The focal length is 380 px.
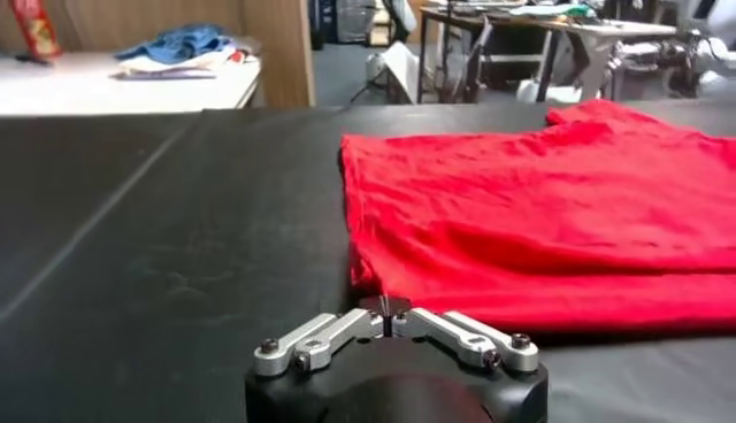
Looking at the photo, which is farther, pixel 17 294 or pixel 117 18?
pixel 117 18

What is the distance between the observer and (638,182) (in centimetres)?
39.0

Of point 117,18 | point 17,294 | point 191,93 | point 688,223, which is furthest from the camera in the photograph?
point 117,18

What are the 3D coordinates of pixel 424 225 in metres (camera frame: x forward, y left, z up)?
(0.301, -0.044, -0.010)

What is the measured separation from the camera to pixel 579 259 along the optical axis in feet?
0.873

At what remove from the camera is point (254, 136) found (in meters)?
0.506

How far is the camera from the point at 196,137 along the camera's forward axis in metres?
0.502

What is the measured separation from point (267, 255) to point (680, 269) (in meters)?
0.304

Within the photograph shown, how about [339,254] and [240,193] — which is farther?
[240,193]

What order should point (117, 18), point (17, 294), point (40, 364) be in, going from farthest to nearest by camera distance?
point (117, 18), point (17, 294), point (40, 364)

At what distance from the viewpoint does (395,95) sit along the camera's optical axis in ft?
11.088

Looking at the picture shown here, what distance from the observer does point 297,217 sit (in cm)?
34.0

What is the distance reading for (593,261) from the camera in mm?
266

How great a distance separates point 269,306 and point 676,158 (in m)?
0.490

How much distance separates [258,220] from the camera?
1.102 feet

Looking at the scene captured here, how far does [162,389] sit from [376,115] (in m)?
0.465

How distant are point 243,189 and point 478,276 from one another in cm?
24.8

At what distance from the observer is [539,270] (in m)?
0.265

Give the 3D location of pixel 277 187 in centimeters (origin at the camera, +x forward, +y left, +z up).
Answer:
(38.6, 9.3, 2.5)

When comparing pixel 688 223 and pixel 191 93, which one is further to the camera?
pixel 191 93

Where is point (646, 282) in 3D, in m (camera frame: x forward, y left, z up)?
(0.259, -0.192, -0.048)

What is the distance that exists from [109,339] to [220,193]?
18.0cm

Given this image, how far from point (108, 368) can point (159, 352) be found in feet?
0.083
